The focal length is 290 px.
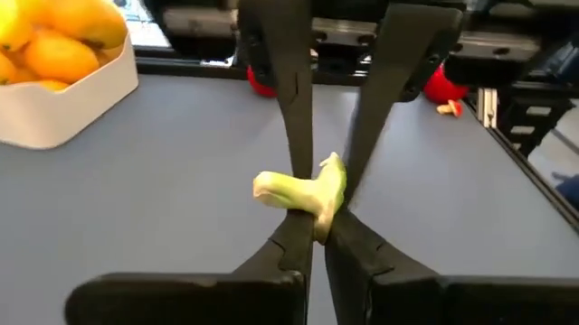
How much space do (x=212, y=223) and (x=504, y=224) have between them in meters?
0.300

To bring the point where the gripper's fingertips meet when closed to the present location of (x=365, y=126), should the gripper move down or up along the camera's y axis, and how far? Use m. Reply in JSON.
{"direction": "up", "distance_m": 0.034}

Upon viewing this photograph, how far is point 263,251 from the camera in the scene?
2.70 inches

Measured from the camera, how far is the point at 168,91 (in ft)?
1.445

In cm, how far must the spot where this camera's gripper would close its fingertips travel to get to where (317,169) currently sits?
23.5

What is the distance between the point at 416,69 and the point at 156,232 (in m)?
0.248

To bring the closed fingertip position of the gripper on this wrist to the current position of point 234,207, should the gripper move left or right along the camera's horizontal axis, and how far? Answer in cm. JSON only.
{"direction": "left", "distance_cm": 6.7}

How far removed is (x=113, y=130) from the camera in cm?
36.4

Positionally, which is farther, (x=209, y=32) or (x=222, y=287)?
(x=209, y=32)

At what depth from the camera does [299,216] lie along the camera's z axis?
9.1cm

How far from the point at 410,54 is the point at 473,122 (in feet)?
1.361

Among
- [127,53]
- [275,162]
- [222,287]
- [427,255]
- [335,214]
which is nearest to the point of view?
[222,287]

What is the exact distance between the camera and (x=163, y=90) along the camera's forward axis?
44.1 centimetres

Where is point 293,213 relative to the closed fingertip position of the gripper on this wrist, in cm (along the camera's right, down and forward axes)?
(-1.0, -0.4, -1.7)

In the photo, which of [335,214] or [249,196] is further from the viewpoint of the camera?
[249,196]

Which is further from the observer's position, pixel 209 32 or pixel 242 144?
pixel 242 144

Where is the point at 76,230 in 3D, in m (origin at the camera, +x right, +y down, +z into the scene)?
(-0.192, 0.058, 0.258)

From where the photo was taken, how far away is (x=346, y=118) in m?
0.429

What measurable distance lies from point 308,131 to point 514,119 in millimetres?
599

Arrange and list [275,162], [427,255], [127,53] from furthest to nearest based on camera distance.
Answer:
[127,53] → [275,162] → [427,255]

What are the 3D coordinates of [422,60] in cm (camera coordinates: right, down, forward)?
(5.0, -4.1, 11.2)

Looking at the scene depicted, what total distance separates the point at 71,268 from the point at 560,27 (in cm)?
33.5

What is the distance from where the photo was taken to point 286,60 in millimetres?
116

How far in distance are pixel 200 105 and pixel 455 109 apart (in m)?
0.384

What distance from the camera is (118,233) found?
26.0 cm

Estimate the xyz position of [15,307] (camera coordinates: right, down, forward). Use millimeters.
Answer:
(-199, 102, 210)

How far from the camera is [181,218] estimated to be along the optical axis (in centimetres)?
27.8
